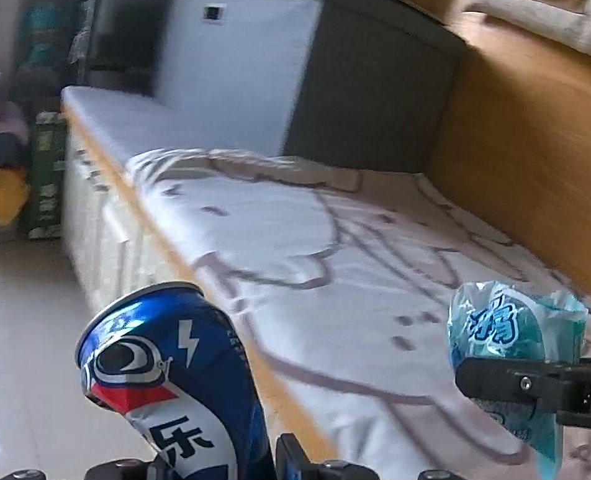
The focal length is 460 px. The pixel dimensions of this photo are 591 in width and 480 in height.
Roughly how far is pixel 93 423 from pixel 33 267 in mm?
637

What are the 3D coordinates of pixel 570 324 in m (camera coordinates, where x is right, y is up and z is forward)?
(0.117, -0.029, 0.170)

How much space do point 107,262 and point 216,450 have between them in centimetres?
84.1

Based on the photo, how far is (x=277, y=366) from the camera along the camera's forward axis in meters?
0.34

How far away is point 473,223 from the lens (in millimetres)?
812

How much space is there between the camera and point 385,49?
0.73m

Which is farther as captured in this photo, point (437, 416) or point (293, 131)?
point (293, 131)

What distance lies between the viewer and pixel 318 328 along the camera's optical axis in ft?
1.21

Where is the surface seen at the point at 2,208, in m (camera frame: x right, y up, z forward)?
(-0.859, 0.131, 1.185)

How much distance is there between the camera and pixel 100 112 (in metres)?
0.91

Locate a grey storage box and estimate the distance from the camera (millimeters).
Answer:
[295,61], 696 millimeters

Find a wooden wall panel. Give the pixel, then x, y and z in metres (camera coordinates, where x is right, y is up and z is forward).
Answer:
[575, 180], at (0.478, 0.125, 0.686)

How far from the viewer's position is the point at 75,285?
1208 mm

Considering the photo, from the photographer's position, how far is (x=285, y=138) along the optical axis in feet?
2.38

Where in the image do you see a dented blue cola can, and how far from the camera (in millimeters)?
(172, 379), 112 millimeters

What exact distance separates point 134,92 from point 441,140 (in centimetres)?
81.2

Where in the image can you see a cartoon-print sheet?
(357, 269)

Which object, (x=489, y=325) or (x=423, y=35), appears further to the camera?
(x=423, y=35)

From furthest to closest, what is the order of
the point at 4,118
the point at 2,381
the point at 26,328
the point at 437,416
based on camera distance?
the point at 4,118 → the point at 26,328 → the point at 2,381 → the point at 437,416

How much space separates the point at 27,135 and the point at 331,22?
1041mm

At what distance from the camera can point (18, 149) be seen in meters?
1.20
